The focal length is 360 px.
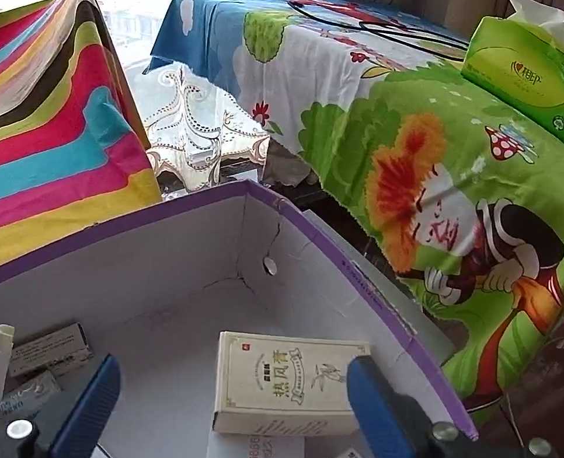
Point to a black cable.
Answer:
(381, 29)

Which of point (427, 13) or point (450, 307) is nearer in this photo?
point (450, 307)

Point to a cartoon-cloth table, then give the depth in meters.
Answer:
[451,160], 0.231 meters

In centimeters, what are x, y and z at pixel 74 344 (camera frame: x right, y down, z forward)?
(-15.4, 8.5, 22.7)

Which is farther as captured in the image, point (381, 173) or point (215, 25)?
point (215, 25)

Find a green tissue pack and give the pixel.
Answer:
(521, 79)

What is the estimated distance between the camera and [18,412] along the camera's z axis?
17.7 cm

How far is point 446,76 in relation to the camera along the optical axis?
0.948ft

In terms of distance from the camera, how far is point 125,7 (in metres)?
0.58

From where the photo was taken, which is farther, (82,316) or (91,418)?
(82,316)

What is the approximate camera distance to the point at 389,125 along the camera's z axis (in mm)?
269

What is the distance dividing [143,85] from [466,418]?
80.1 cm

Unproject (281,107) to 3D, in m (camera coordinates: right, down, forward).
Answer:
(0.002, -0.134, 0.381)

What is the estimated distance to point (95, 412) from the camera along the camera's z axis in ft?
0.25

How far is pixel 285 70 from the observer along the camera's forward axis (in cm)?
35.2

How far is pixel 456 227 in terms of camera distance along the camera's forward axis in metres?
0.24

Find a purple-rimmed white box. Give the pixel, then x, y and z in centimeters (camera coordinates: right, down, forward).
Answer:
[316, 282], at (2.5, 3.7, 25.0)

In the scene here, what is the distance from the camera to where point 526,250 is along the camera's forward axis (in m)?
0.20

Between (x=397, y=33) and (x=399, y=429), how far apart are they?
0.49 metres

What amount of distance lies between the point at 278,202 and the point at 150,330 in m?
0.15
